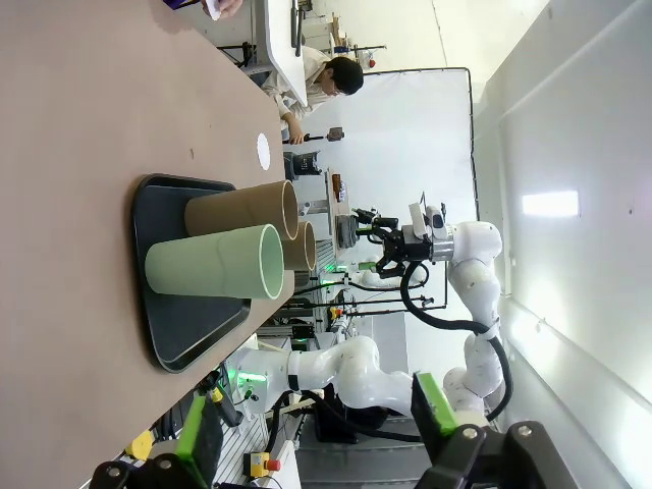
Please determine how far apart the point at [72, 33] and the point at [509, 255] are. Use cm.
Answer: About 411.0cm.
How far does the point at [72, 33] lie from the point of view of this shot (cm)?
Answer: About 26.9cm.
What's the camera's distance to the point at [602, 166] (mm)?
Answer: About 1955mm.
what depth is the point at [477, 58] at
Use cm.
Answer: About 346.1cm.
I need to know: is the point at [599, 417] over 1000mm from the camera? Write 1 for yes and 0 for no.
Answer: 1
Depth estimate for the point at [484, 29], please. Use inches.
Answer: About 132.6in.
